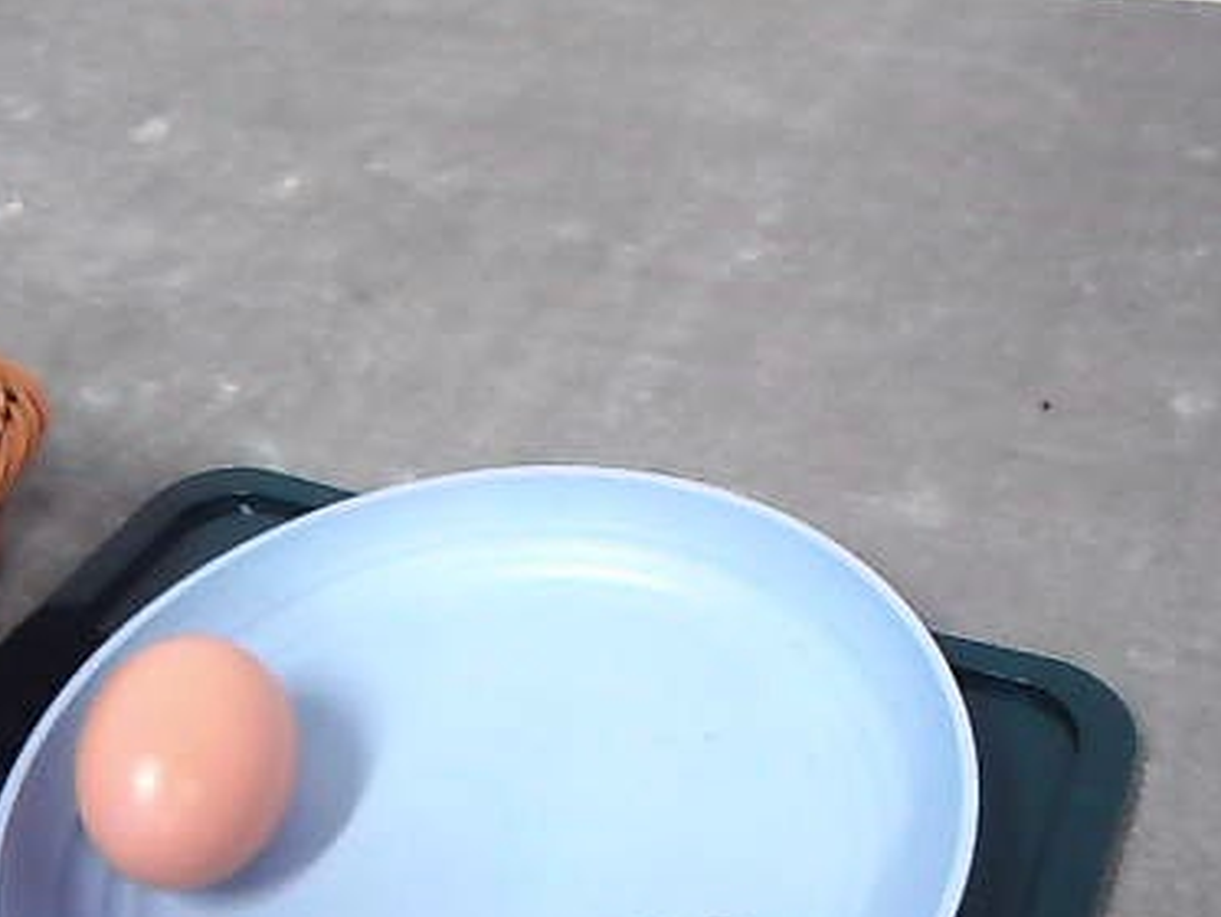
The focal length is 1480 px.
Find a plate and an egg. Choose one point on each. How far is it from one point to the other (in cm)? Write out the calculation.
Plate: pixel (610, 702), depth ~ 34.5 cm
Egg: pixel (188, 738), depth ~ 29.1 cm
Gap in the image plane ~ 8.0 cm
Depth gap = 34.5 - 29.1 = 5.4 cm
Total distance = sqrt(gap in the image plane**2 + depth gap**2) = sqrt(8.0**2 + 5.4**2) = 9.7 cm
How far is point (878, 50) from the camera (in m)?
0.60
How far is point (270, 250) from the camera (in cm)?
51.8
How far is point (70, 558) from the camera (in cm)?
40.6
